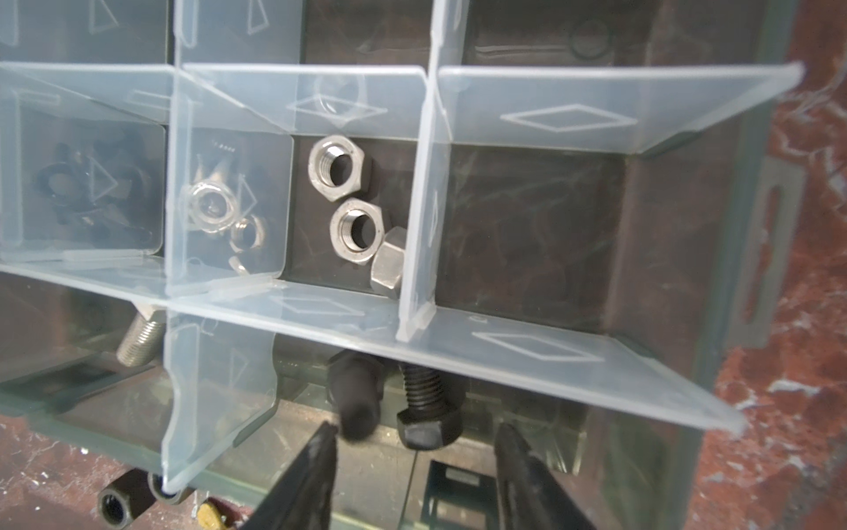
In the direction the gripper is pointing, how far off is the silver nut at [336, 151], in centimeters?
7.3 cm.
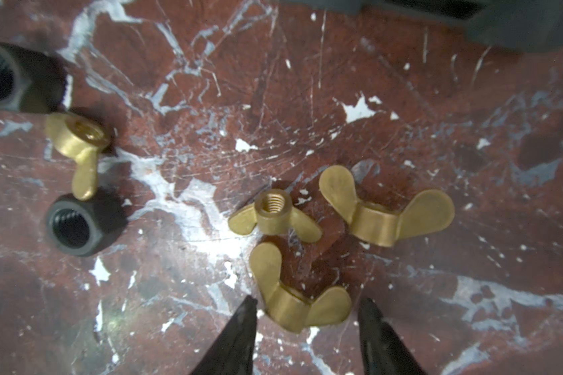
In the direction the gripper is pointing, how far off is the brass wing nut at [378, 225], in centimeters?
0.5 cm.
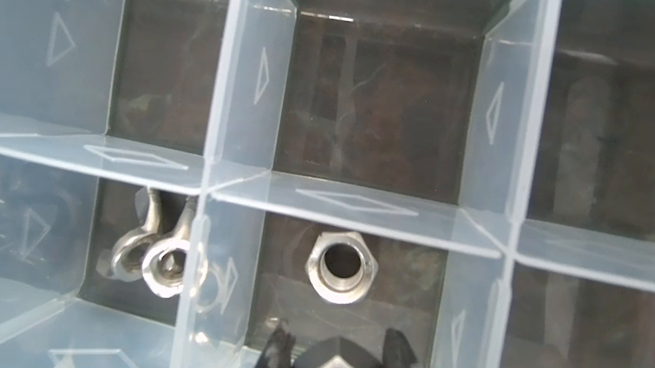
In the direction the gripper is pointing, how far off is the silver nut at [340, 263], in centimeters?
4.1 cm.
